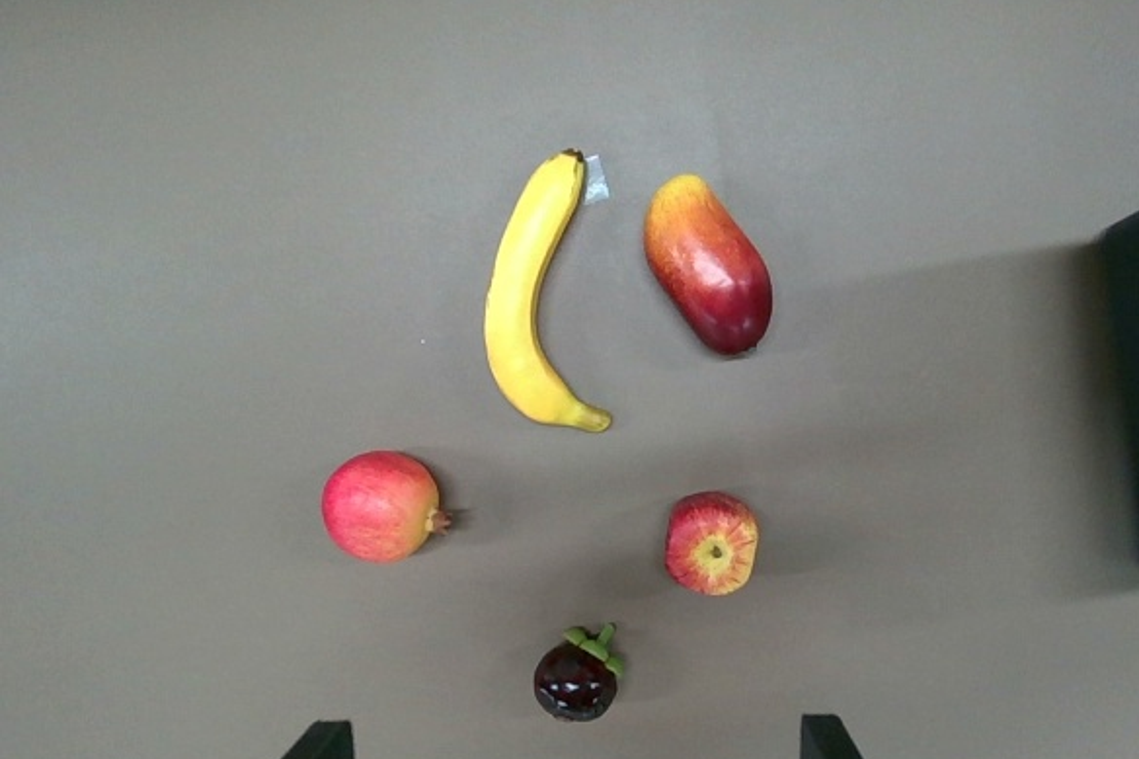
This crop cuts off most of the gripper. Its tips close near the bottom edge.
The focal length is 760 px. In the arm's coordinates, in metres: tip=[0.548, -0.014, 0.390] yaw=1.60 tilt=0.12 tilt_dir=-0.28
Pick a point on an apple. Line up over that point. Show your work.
Apple: pixel (712, 527)
Where the gripper would land: (635, 426)
Offset right in the image ~ 0.052 m
Offset up in the image ~ -0.059 m
Image right, in the arm's axes = (cos(yaw), sin(yaw)) = (cos(1.60), sin(1.60)) = (-0.029, 1.000)
Image up, in the arm's axes = (-sin(yaw), cos(yaw)) = (-1.000, -0.029)
Move = offset right * image right + offset up * image up = 0.052 * (-0.029, 1.000) + (-0.059) * (-1.000, -0.029) = (0.057, 0.054) m
Target = tip + move = (0.548, -0.014) + (0.057, 0.054) = (0.605, 0.040) m
Length of the move = sqrt(0.057**2 + 0.054**2) = 0.079 m
Lined up to begin with (within 0.02 m)? 0.079 >= 0.02, so no
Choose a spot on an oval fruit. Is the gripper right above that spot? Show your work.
Oval fruit: pixel (708, 266)
Where the gripper would land: (635, 426)
Offset right in the image ~ 0.050 m
Offset up in the image ~ 0.111 m
Image right, in the arm's axes = (cos(yaw), sin(yaw)) = (cos(1.60), sin(1.60)) = (-0.029, 1.000)
Image up, in the arm's axes = (-sin(yaw), cos(yaw)) = (-1.000, -0.029)
Move = offset right * image right + offset up * image up = 0.050 * (-0.029, 1.000) + 0.111 * (-1.000, -0.029) = (-0.112, 0.047) m
Target = tip + move = (0.548, -0.014) + (-0.112, 0.047) = (0.436, 0.033) m
Length of the move = sqrt((-0.112)**2 + 0.047**2) = 0.121 m
Lined up (within 0.02 m)? 0.121 >= 0.02, so no
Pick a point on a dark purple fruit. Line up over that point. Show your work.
Dark purple fruit: pixel (578, 674)
Where the gripper would land: (635, 426)
Offset right in the image ~ -0.043 m
Offset up in the image ~ -0.171 m
Image right, in the arm's axes = (cos(yaw), sin(yaw)) = (cos(1.60), sin(1.60)) = (-0.029, 1.000)
Image up, in the arm's axes = (-sin(yaw), cos(yaw)) = (-1.000, -0.029)
Move = offset right * image right + offset up * image up = -0.043 * (-0.029, 1.000) + (-0.171) * (-1.000, -0.029) = (0.172, -0.038) m
Target = tip + move = (0.548, -0.014) + (0.172, -0.038) = (0.720, -0.052) m
Length of the move = sqrt(0.172**2 + (-0.038)**2) = 0.176 m
Lined up to begin with (within 0.02 m)? 0.176 >= 0.02, so no
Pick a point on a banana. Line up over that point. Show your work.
Banana: pixel (527, 377)
Where the gripper would land: (635, 426)
Offset right in the image ~ -0.071 m
Offset up in the image ~ 0.041 m
Image right, in the arm's axes = (cos(yaw), sin(yaw)) = (cos(1.60), sin(1.60)) = (-0.029, 1.000)
Image up, in the arm's axes = (-sin(yaw), cos(yaw)) = (-1.000, -0.029)
Move = offset right * image right + offset up * image up = -0.071 * (-0.029, 1.000) + 0.041 * (-1.000, -0.029) = (-0.039, -0.072) m
Target = tip + move = (0.548, -0.014) + (-0.039, -0.072) = (0.509, -0.086) m
Length of the move = sqrt((-0.039)**2 + (-0.072)**2) = 0.082 m
Lined up to begin with (within 0.02 m)? 0.082 >= 0.02, so no
